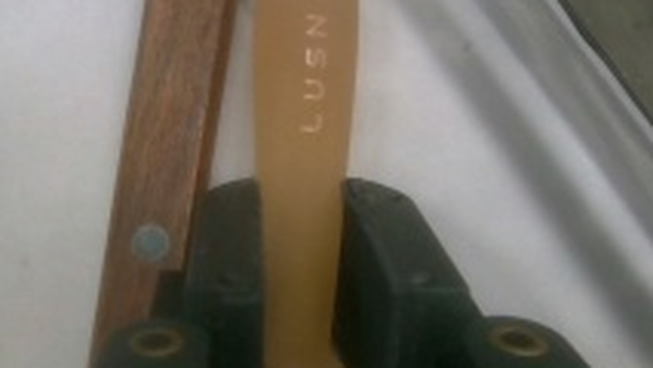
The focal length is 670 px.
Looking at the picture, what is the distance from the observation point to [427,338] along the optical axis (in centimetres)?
7.3

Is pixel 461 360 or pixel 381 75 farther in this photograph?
pixel 381 75

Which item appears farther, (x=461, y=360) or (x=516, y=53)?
(x=516, y=53)

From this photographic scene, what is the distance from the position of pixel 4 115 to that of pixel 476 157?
0.278 ft

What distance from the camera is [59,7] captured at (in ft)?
0.400

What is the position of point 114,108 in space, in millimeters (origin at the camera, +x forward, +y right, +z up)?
(118, -39, 14)

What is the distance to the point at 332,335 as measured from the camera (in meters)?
0.090

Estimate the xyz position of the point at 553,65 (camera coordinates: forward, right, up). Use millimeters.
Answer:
(125, 40, 21)

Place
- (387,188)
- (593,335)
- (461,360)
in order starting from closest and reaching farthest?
(461,360) < (387,188) < (593,335)

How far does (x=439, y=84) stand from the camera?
0.402ft

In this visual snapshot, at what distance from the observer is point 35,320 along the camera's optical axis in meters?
0.107

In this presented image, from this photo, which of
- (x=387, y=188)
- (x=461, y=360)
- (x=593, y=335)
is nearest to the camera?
(x=461, y=360)

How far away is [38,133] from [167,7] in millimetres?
33

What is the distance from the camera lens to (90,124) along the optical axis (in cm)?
11.6

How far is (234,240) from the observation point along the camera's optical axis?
0.260ft

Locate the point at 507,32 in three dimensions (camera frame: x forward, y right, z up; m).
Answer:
(0.126, 0.032, 0.027)

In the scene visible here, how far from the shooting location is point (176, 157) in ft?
0.347

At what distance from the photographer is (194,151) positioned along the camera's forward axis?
106mm

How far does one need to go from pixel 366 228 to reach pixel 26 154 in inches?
2.66

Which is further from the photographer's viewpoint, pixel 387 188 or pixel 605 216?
pixel 605 216

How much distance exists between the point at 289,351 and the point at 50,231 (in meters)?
0.052

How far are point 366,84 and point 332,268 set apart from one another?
0.045 m

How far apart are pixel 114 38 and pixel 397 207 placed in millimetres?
66
